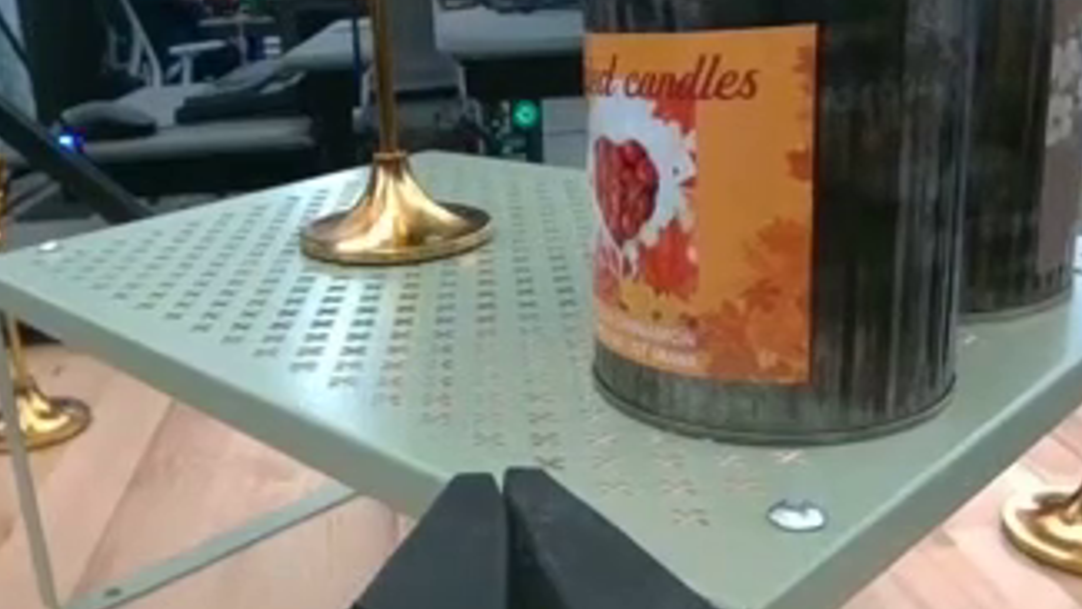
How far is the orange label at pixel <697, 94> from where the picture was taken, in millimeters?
around 192 mm

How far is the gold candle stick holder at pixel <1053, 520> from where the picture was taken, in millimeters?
around 438 mm

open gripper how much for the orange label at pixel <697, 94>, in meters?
around 0.04 m

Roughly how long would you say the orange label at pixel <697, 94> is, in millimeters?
around 63 mm

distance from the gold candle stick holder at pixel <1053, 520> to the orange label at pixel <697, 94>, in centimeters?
around 35 cm

